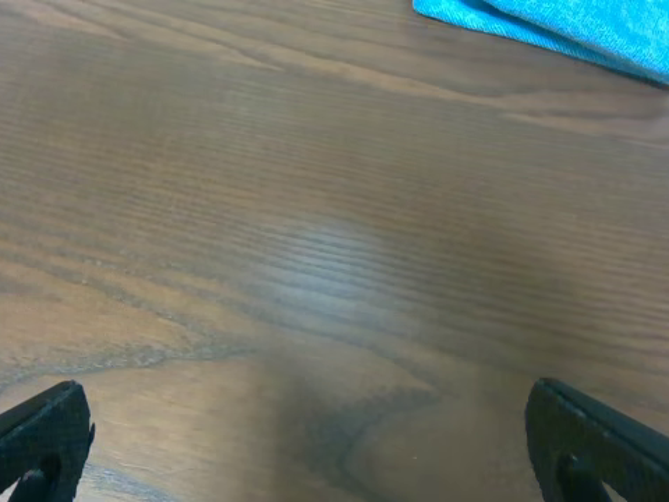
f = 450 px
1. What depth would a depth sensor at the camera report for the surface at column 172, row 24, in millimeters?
297
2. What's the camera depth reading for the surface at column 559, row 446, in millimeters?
87
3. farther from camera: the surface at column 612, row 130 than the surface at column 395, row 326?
yep
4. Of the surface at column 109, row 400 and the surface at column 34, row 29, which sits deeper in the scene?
surface at column 34, row 29
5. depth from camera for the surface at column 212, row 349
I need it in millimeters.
189
